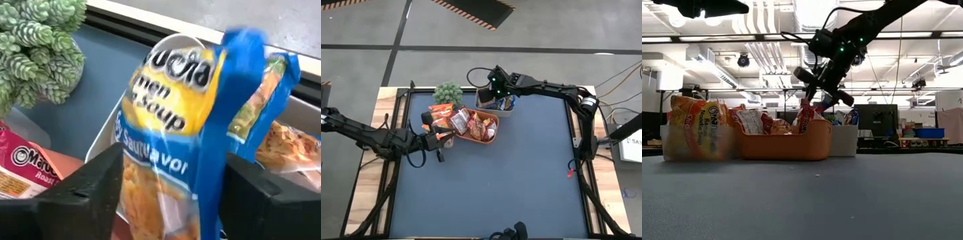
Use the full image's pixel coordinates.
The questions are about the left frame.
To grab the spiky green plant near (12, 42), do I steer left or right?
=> My answer: left.
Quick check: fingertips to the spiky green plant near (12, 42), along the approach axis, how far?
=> Looks like 91 millimetres.
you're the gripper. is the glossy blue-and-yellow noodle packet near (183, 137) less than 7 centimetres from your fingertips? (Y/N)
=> Y
